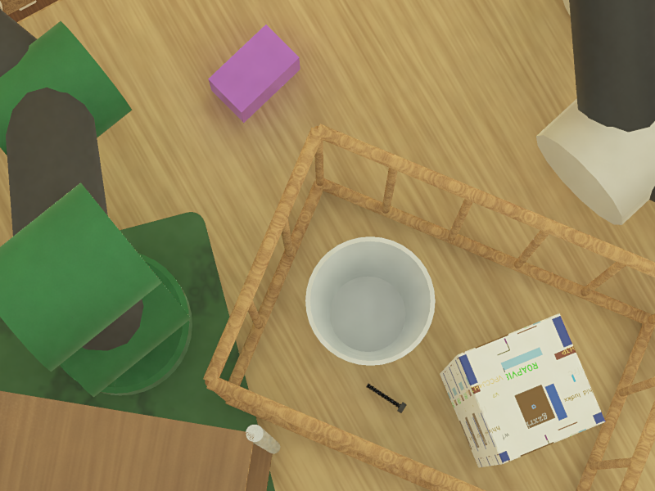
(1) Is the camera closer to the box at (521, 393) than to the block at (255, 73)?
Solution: yes
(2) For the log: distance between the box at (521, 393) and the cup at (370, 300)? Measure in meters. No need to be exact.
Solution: 0.2
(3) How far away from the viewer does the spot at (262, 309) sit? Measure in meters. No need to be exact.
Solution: 1.3
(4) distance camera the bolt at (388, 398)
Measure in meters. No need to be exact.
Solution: 1.3
